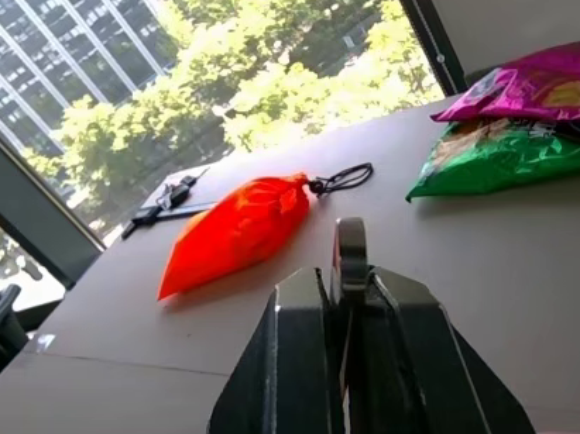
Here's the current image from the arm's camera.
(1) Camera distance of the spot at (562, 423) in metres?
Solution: 0.299 m.
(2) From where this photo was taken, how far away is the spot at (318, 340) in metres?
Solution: 0.070 m.
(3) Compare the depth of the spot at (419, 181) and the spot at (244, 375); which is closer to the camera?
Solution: The spot at (244, 375).
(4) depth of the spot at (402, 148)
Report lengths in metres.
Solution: 0.633 m.
